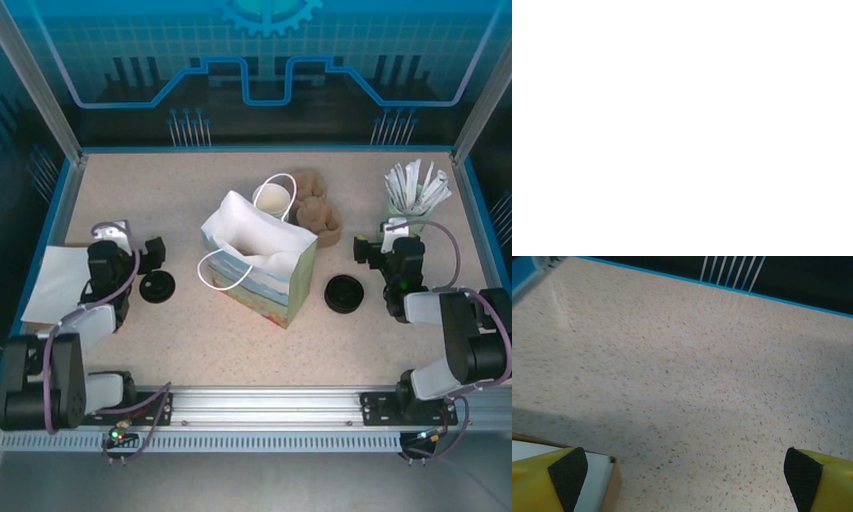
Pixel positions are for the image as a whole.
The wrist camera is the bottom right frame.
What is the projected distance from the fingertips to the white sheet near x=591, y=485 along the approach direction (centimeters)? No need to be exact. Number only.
1
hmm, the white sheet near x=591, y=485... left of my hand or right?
left
